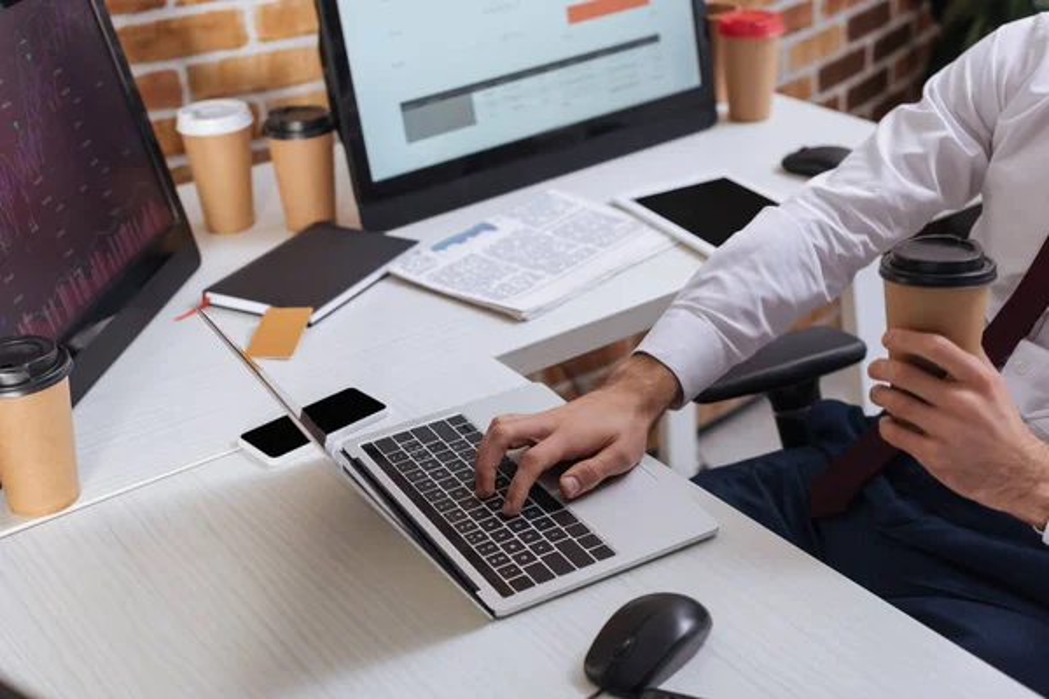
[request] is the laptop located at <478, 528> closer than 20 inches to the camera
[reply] No.
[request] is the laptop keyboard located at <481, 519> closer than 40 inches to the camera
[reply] No.
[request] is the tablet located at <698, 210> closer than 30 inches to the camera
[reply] No.
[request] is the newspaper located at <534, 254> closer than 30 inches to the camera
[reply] No.
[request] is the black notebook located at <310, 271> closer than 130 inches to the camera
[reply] Yes.
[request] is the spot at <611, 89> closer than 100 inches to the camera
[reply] Yes.
